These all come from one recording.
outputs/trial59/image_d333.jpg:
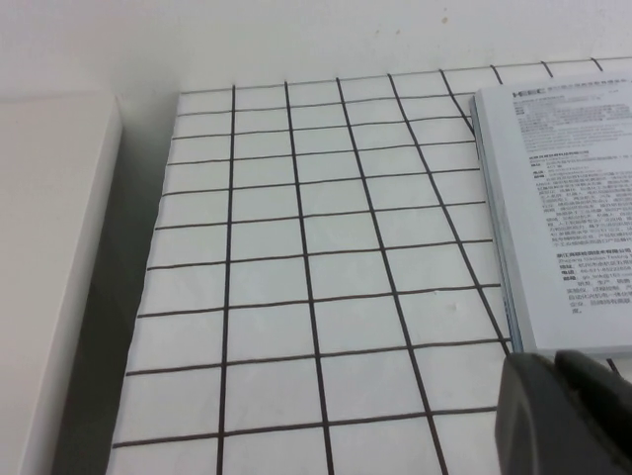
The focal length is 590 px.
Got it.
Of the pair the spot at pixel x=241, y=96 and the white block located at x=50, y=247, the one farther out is the spot at pixel x=241, y=96.
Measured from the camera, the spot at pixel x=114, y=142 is 55.0 centimetres away.
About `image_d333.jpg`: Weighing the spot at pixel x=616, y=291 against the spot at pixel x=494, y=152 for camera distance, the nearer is the spot at pixel x=616, y=291.
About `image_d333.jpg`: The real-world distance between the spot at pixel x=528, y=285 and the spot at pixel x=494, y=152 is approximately 15.2 centimetres.
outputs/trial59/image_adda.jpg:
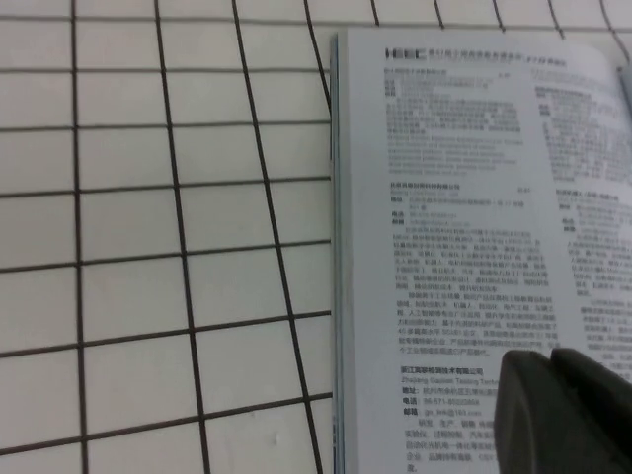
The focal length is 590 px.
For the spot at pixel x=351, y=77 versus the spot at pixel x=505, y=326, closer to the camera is the spot at pixel x=505, y=326.
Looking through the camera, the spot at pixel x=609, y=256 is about 36.6 centimetres away.
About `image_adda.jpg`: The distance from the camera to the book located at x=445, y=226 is 37.9 centimetres.
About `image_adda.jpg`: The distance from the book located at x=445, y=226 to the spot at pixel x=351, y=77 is 13.5 centimetres.
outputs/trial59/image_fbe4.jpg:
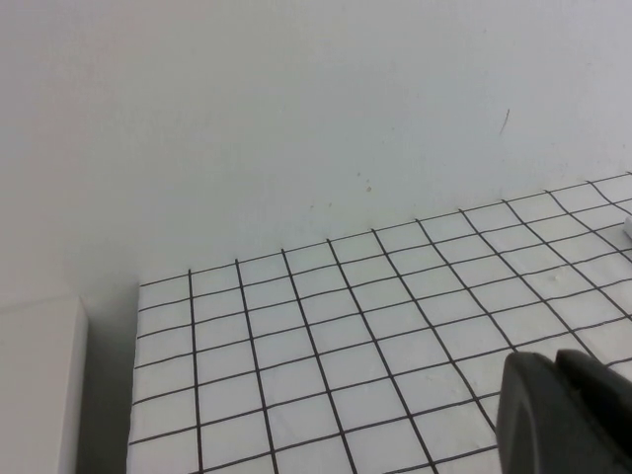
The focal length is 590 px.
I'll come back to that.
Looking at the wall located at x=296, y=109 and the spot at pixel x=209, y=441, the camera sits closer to the spot at pixel x=209, y=441.
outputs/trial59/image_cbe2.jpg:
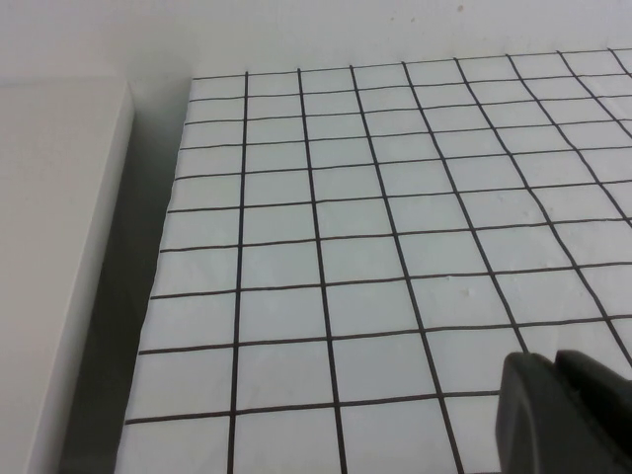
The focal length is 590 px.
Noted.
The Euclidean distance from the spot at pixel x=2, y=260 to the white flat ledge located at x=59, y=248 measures 3.5 centimetres.
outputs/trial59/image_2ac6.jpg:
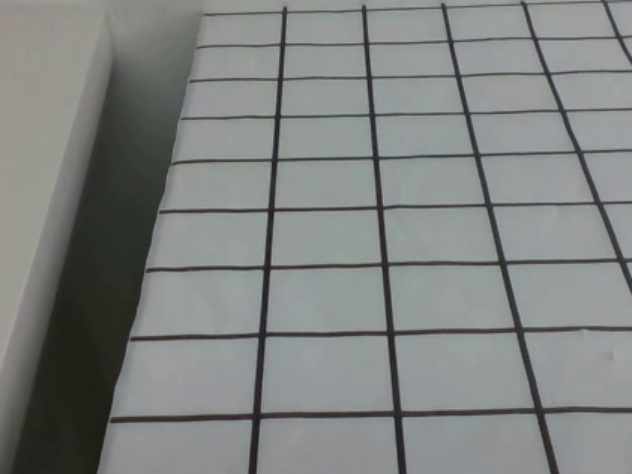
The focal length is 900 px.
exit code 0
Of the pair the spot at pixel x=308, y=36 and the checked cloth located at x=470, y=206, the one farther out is the spot at pixel x=308, y=36.
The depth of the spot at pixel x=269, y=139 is 47.1 centimetres.
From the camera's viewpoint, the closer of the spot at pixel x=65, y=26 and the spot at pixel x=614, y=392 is the spot at pixel x=614, y=392.
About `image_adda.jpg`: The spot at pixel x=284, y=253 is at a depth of 34.6 centimetres.
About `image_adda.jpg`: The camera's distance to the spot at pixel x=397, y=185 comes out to 38.9 centimetres.
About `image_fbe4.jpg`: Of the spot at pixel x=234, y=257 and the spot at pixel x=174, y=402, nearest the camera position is the spot at pixel x=174, y=402.
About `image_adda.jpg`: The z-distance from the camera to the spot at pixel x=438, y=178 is 39.9 centimetres.
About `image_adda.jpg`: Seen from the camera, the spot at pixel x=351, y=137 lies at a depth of 40.3 centimetres.
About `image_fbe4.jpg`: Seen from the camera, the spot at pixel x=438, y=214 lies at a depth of 66.4 centimetres.
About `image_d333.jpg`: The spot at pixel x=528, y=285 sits 35.5 centimetres from the camera.
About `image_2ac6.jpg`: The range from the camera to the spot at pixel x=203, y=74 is 53.2 centimetres.
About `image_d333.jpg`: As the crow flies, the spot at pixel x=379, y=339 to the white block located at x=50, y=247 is 23.6 centimetres.
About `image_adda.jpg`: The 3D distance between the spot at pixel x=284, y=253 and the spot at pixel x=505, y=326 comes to 13.4 centimetres.
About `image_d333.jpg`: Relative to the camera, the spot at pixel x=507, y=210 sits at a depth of 41.3 centimetres.
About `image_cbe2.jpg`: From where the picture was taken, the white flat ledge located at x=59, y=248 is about 39.3 centimetres away.
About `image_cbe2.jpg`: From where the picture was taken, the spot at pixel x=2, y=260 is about 38.6 centimetres away.
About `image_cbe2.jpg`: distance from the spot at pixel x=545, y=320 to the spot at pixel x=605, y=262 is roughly 6.5 centimetres
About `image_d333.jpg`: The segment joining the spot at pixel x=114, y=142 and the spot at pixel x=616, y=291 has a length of 43.1 centimetres.
